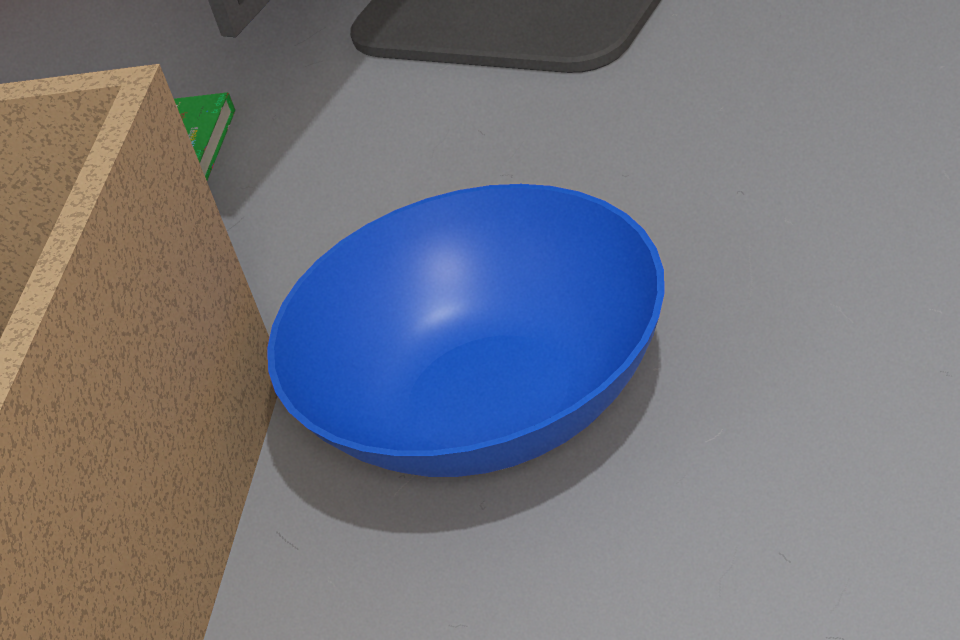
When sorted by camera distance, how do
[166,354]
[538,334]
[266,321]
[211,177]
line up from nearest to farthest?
[166,354], [538,334], [266,321], [211,177]

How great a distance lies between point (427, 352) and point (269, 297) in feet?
0.34

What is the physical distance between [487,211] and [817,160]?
6.43 inches

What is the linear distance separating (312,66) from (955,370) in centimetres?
44.2

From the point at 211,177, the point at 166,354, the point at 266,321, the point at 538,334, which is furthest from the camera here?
the point at 211,177

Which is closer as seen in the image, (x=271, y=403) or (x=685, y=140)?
(x=271, y=403)

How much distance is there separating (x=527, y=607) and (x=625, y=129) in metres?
0.31

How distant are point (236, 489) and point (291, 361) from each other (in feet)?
0.19

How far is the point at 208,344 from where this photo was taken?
29.78 inches

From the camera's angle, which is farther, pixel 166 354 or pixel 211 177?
pixel 211 177

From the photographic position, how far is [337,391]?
0.79 meters

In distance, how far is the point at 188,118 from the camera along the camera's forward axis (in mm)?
1001

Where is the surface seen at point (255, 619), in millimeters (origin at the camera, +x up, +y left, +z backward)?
(-118, 89, -729)

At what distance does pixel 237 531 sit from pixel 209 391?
62mm

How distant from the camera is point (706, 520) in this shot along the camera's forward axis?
2.342 feet

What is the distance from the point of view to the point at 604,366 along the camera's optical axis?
778 mm

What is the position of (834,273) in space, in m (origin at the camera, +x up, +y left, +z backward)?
(0.020, -0.155, -0.805)

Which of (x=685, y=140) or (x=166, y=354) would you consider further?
(x=685, y=140)

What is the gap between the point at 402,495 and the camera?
30.02 inches

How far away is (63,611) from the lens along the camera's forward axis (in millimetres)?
617

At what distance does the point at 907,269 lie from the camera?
0.80 meters

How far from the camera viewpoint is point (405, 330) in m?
0.82

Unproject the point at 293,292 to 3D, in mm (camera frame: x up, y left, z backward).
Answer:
(12, 81, -799)
